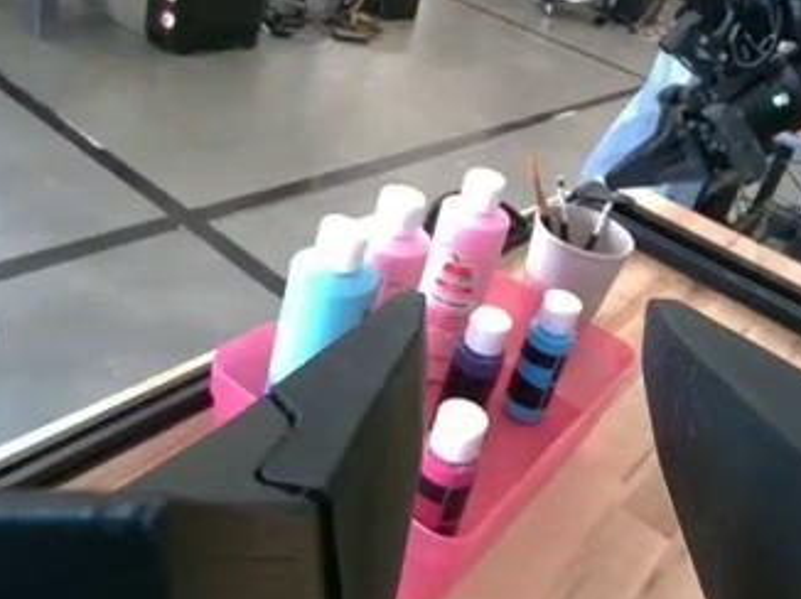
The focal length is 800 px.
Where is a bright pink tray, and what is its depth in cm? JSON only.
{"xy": [600, 359], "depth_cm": 59.8}
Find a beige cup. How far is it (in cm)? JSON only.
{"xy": [568, 266], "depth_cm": 62.1}
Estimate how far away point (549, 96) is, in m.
4.355
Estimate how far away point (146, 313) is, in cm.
191.9
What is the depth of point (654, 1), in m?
5.758
